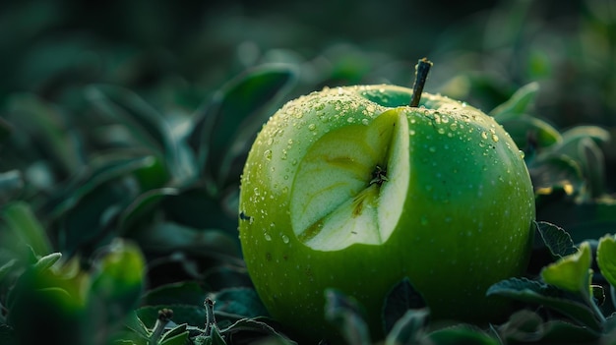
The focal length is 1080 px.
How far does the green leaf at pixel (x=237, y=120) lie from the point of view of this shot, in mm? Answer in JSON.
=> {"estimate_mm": 367}
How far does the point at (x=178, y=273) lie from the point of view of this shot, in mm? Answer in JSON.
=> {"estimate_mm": 331}
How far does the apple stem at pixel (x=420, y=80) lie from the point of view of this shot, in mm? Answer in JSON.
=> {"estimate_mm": 276}
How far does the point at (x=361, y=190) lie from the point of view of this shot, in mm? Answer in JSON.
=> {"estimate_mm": 266}
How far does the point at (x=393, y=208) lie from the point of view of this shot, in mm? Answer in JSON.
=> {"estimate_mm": 254}
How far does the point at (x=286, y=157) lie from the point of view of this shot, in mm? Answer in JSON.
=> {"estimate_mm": 264}
